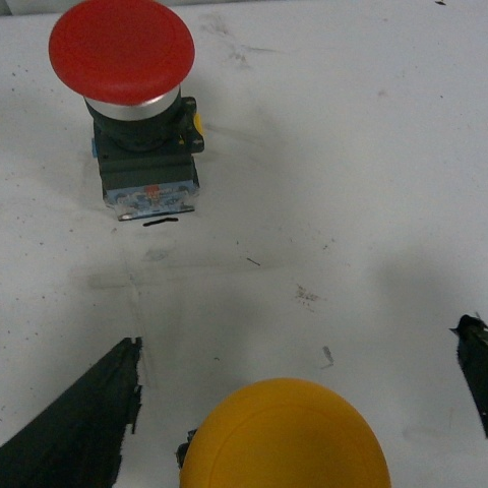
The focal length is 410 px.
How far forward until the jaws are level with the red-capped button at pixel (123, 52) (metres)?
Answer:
0.046
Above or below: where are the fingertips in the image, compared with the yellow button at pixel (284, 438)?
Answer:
above
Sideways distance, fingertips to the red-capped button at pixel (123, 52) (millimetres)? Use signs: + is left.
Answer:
42
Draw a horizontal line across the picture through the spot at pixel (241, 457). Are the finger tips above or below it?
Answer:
above
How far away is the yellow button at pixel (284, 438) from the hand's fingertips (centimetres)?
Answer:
3.1
